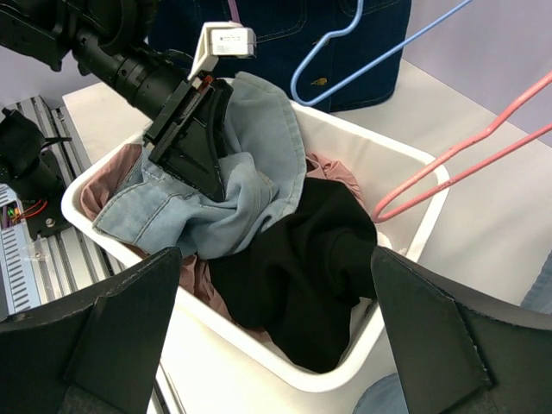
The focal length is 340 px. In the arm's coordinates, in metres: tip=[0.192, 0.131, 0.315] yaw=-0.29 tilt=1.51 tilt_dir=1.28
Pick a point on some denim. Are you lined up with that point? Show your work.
Denim: at (250, 185)
Spot straight below the gripper: (286, 384)
Error right in the picture ≈ -0.030 m
Error up in the picture ≈ 0.149 m
Picture right, in the arm's axes = (cos(yaw), sin(yaw)) = (cos(-0.29), sin(-0.29)) = (0.958, -0.286)
Picture up, in the arm's axes = (-sin(yaw), cos(yaw)) = (0.286, 0.958)
Move = error right × picture right + error up × picture up = -0.030 × (0.958, -0.286) + 0.149 × (0.286, 0.958) = (0.014, 0.151) m
Target = tip + move = (0.192, 0.131) + (0.014, 0.151) = (0.206, 0.282) m
Distance to move = √(0.014² + 0.151²) = 0.152 m
Lined up (within 0.02 m)? 0.152 ≥ 0.02, so no
